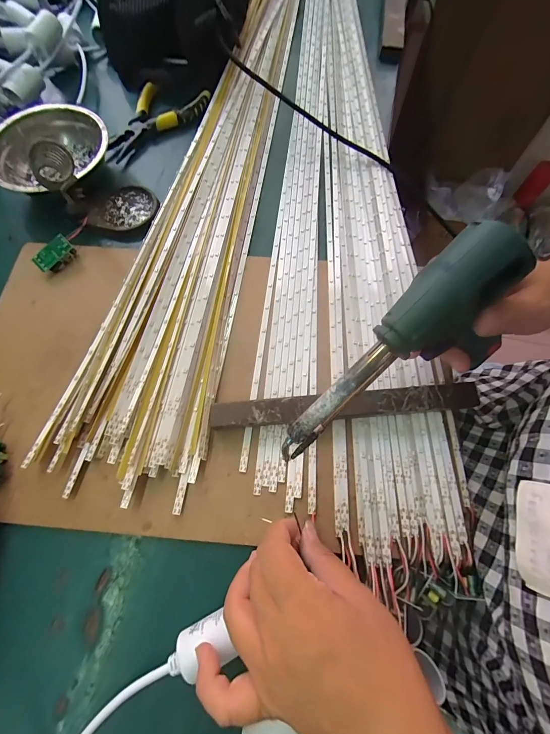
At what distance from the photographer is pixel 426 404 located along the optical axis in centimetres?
26.0

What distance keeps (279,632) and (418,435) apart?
0.572 feet

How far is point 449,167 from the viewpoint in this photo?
1.08 metres

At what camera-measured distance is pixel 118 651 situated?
22.4cm

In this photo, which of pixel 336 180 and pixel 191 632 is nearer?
pixel 191 632

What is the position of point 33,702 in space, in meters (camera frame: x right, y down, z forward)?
(-0.162, 0.225, 0.219)

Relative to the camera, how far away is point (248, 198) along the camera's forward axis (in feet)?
1.16

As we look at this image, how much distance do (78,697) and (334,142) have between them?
1.774 ft

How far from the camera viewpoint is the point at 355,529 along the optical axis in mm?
245

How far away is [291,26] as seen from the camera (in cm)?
44.6

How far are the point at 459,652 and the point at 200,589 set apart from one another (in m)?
0.22

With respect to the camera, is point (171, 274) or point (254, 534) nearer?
point (254, 534)

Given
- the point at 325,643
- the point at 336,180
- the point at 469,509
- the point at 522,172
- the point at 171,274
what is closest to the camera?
the point at 325,643

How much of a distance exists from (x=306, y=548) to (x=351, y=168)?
388 millimetres

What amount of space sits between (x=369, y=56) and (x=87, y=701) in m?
0.69

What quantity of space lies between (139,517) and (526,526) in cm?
25.7

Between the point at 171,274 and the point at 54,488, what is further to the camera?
the point at 171,274

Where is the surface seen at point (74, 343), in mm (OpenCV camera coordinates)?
(-187, -22, 299)

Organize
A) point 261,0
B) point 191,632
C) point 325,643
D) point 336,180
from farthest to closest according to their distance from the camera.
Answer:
point 261,0 > point 336,180 > point 191,632 > point 325,643

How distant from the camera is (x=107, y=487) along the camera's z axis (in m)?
0.26

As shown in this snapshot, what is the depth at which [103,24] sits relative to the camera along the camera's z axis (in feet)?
1.29

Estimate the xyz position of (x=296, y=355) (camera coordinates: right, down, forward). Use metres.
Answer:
(0.020, -0.011, 0.295)

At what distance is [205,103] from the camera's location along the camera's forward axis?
1.312 feet
